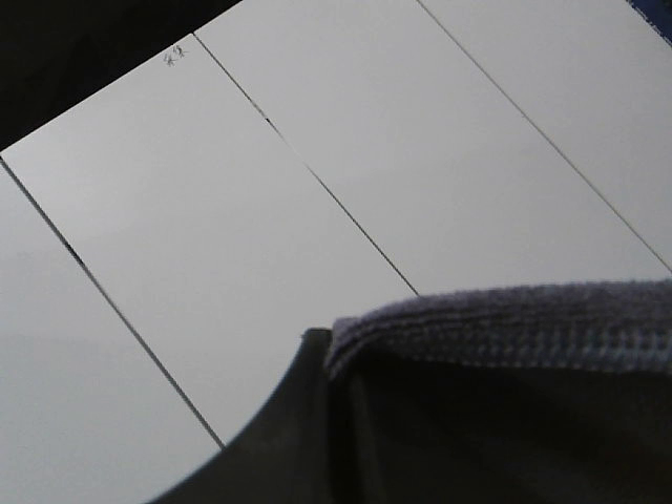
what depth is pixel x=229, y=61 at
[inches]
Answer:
About 38.4 in from the camera.
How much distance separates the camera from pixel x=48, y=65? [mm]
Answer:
Close to 1830 mm.
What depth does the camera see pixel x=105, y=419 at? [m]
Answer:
Pixel x=105, y=419 sits about 0.775 m away.
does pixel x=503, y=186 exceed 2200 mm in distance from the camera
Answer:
No
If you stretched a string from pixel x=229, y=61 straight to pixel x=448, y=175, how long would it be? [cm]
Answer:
The distance is about 46.2 cm.
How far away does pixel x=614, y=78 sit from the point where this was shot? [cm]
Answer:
Looks like 106.5 cm.
